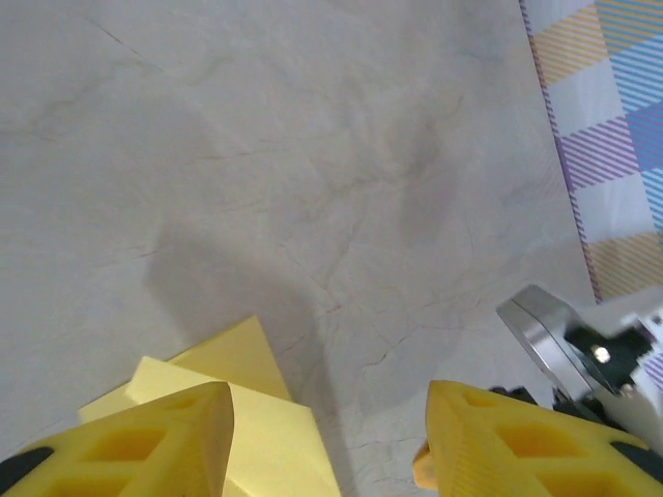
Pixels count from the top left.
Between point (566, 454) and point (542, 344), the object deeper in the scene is point (542, 344).
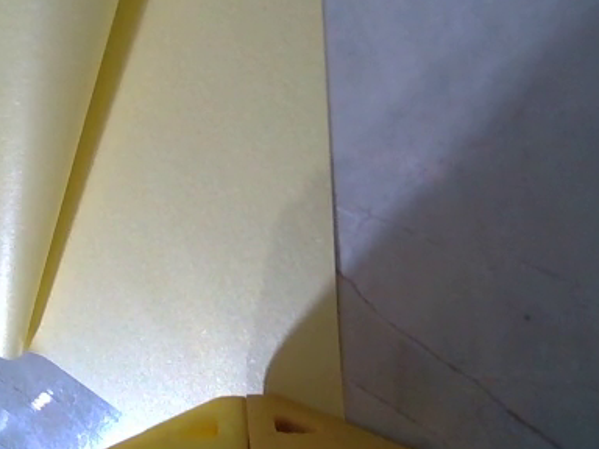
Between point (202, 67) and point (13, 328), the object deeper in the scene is point (13, 328).
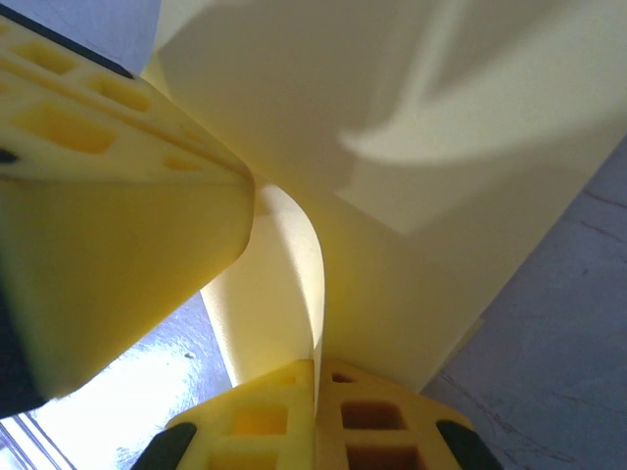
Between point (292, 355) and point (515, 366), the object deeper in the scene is point (292, 355).
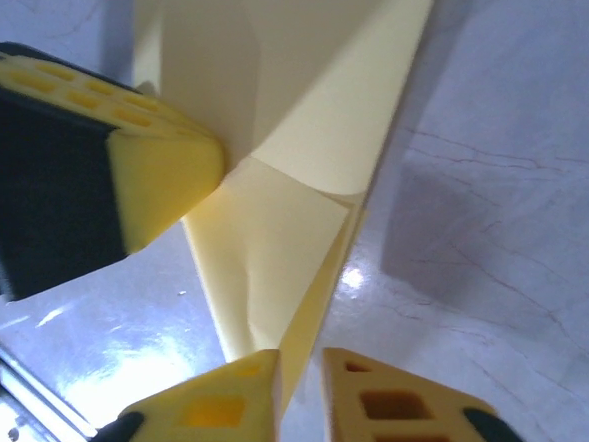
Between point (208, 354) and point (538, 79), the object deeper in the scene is point (208, 354).
